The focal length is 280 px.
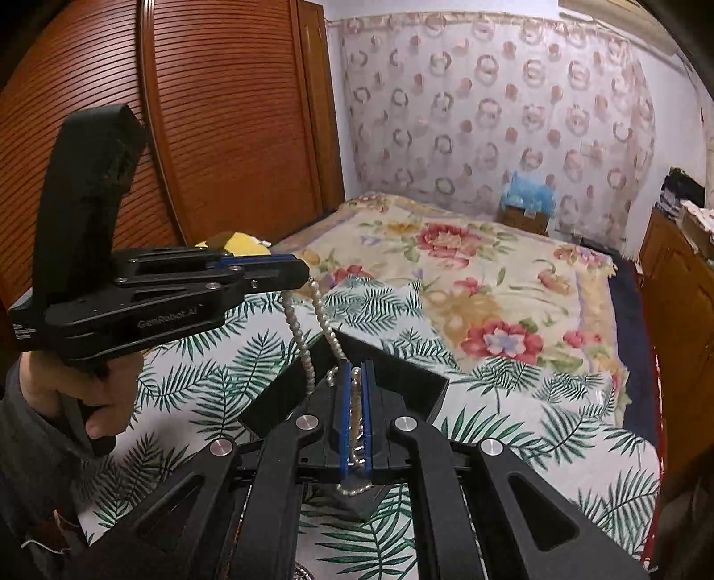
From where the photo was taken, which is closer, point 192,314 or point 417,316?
point 192,314

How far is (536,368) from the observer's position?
531 mm

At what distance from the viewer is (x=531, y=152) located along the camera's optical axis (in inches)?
53.18

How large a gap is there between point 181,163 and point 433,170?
1691 mm

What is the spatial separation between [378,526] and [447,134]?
2.057m

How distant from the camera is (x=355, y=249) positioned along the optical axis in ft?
3.398

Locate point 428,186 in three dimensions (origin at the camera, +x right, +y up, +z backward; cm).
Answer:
(55.5, 86.9, -191.5)

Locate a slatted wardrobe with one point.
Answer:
(201, 134)

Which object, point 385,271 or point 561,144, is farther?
point 561,144

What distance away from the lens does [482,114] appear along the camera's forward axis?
4.517 ft

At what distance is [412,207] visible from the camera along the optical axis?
130.4 cm

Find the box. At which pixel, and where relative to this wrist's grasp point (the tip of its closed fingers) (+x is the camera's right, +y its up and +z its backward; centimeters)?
(401,377), offset (4.0, -3.1, -10.8)

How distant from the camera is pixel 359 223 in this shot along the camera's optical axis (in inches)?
46.36

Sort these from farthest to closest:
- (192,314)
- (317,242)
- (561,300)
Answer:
(317,242)
(561,300)
(192,314)

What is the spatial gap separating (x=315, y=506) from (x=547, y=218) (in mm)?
1871

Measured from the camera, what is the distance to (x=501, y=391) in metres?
0.243

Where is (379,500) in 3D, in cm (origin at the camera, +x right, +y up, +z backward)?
(1.7, -14.5, -16.1)

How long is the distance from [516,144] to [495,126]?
179mm

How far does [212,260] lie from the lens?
0.154 metres

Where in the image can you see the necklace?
[297,329]
